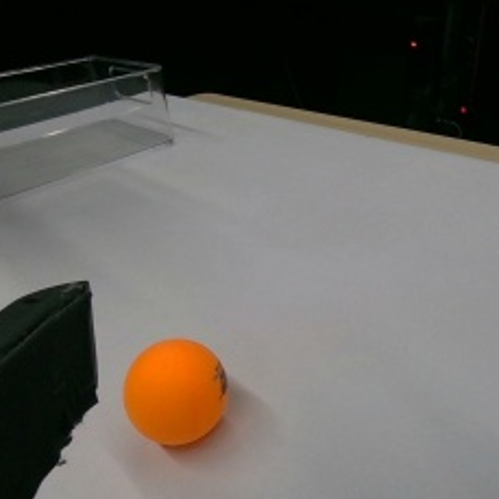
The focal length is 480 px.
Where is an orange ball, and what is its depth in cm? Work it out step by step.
Position in the image: (175, 395)
Endpoints: (129, 415), (221, 369)
Apparent size = √((221 - 129)² + (415 - 369)²) = 103 px
Real size ≈ 3.7 cm
Distance = focal length · real size / apparent size = 480 · 3.7 / 103 = 17.2 cm
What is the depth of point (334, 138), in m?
0.490
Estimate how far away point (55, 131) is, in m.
0.414
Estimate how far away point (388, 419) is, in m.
0.192
